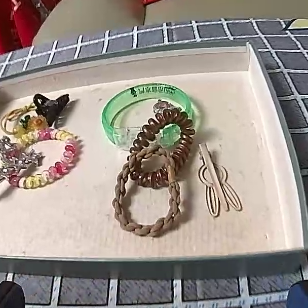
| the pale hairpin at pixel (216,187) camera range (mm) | 208 |
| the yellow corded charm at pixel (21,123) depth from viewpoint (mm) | 275 |
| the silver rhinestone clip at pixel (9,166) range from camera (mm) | 246 |
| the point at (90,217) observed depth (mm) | 210 |
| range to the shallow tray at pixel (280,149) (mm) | 202 |
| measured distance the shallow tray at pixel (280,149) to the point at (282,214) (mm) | 45 |
